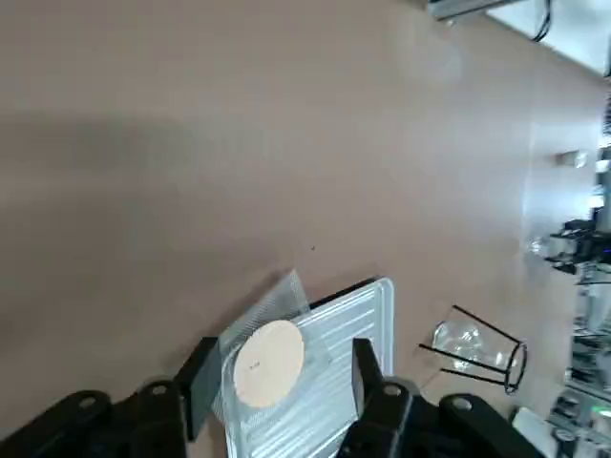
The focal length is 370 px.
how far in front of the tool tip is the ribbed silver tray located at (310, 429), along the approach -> 0.241 meters in the pointing direction.
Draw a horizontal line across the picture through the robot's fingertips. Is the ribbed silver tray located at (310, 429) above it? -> No.
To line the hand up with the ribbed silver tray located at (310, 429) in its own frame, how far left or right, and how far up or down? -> It's 0.008 meters right and 0.205 meters down.
